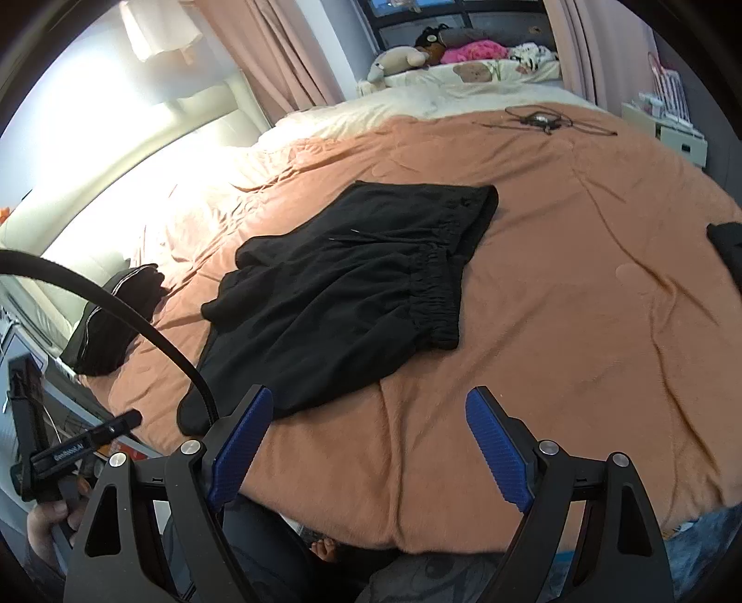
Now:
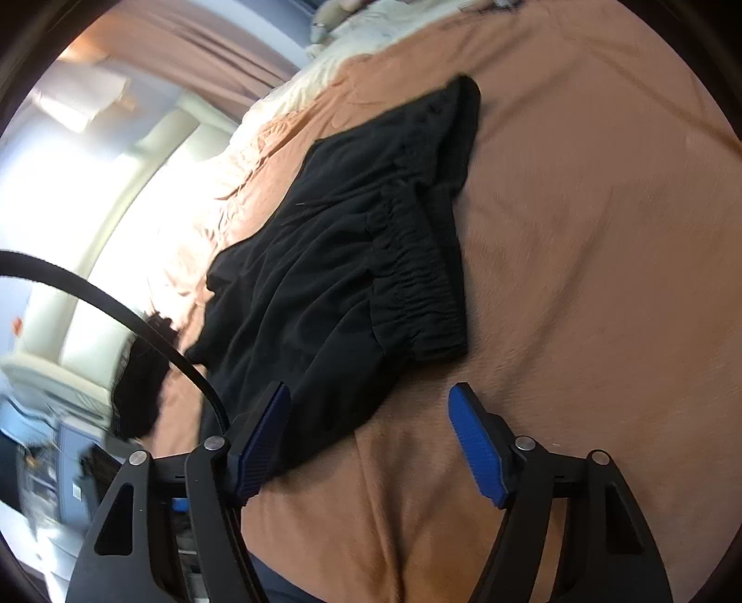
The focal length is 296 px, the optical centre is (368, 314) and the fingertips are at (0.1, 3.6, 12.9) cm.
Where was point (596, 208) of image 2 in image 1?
[541, 293]
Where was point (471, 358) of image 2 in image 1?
[459, 349]
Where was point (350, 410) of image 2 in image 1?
[388, 362]
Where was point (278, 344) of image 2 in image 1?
[321, 319]
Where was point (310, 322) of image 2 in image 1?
[363, 309]
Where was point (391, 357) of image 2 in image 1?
[422, 336]
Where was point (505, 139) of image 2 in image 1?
[502, 240]
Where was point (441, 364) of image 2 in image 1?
[442, 349]
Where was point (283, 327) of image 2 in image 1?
[330, 308]
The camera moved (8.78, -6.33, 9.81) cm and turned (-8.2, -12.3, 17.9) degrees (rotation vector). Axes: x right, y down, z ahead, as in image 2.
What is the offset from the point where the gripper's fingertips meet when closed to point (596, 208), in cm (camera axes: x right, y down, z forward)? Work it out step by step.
In image 1: (541, 293)
Lens distortion: too large to triangulate
Depth by eye ≈ 13.2 cm
Right of the camera ≈ 14.1 cm
Down from the camera ≈ -6.6 cm
From the fingertips = (right, down, depth) − fingertips = (14.1, -6.6, 13.2) − (0.1, 3.6, 12.9) = (14.0, -10.2, 0.3) cm
Between the fingers? no
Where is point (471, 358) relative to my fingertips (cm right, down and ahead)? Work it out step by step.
In image 1: (459, 349)
Lens distortion: small
With the camera's turn undone = (459, 349) rotated by (8.2, 12.3, -17.9) degrees = (534, 265)
Parallax in y = 265 − 358 = -93 px
Pixels from centre = 265 − 314 = -49 px
Depth = (focal length × move down − pixels from centre × move ahead) / parallax = (296 × (-6.33) − (-49) × 9.81) / (-93) = (-1873.68 − (-480.69)) / (-93) = -1392.99 / (-93) = 15.0 cm
Right of the camera ≈ 5.5 cm
Down from the camera ≈ 2.3 cm
From the fingertips = (right, down, depth) − fingertips = (5.5, 2.3, 15.0) − (0.1, 3.6, 12.9) = (5.4, -1.3, 2.1) cm
Between the fingers? no
